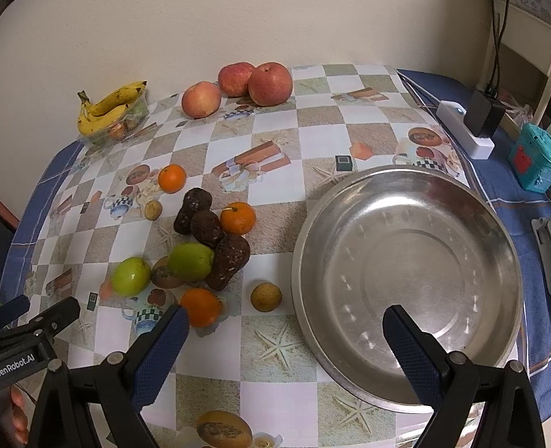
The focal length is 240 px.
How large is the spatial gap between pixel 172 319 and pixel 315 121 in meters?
0.317

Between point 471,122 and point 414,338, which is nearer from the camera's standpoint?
point 414,338

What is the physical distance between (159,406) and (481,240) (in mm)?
377

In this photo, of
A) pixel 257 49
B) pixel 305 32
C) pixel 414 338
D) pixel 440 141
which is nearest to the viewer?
pixel 414 338

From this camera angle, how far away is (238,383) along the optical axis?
177 mm

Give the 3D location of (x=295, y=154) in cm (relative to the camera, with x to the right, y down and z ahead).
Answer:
(2.4, -8.9, 30.1)

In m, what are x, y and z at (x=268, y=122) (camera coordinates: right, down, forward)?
(-0.011, -0.153, 0.345)

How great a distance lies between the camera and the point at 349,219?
9.27 inches

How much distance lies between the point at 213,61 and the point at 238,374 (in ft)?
1.880

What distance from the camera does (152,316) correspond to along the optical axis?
0.731 feet

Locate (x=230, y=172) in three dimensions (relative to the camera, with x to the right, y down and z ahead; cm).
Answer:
(-5.8, -6.7, 30.8)

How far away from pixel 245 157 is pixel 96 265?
0.262 metres

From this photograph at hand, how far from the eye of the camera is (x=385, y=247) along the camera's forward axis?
221mm

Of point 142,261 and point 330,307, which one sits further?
point 142,261

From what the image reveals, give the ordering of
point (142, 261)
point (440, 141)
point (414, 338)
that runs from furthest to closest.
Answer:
point (440, 141), point (142, 261), point (414, 338)

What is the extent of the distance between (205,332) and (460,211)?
0.296 metres

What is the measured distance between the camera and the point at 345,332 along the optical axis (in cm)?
18.5

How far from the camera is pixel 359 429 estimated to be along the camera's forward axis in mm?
136

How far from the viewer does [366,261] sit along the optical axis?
0.710ft

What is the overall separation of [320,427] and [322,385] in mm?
40

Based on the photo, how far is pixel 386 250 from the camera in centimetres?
21.9

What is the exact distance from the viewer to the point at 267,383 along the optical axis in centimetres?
17.4

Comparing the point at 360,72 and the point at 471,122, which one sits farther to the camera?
the point at 360,72
